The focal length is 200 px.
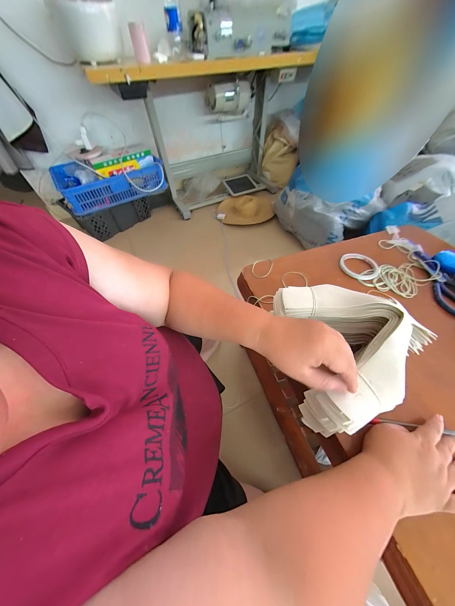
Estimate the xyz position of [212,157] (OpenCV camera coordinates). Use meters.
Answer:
(-0.122, -1.174, 1.623)

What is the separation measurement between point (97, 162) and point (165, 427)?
144.5 centimetres

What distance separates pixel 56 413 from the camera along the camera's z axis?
0.159m

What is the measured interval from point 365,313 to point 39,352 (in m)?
0.402

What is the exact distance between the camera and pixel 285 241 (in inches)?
50.47

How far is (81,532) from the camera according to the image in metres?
0.122

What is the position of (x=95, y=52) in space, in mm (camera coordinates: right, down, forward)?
(-552, -1049, 842)

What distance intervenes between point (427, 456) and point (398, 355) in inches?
4.95

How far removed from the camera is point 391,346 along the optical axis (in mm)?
280

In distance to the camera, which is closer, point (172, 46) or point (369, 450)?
point (369, 450)

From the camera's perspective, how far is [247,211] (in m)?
1.395

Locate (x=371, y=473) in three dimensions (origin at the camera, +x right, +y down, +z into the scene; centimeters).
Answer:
(16.7, 19.7, 23.3)

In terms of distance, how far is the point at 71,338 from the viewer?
17.2 cm

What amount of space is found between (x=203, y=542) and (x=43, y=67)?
171.7 cm

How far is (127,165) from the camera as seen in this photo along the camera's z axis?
3.826 feet

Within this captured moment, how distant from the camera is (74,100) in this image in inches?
40.17

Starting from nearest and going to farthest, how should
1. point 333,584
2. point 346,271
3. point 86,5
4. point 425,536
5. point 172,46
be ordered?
point 333,584, point 425,536, point 346,271, point 86,5, point 172,46

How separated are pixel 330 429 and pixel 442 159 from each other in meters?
1.601

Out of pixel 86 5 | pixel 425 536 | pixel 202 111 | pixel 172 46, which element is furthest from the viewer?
pixel 202 111

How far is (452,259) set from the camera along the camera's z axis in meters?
0.501

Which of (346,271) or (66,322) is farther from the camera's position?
(346,271)

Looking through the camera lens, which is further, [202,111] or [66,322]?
[202,111]

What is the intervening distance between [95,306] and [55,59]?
1.467 metres
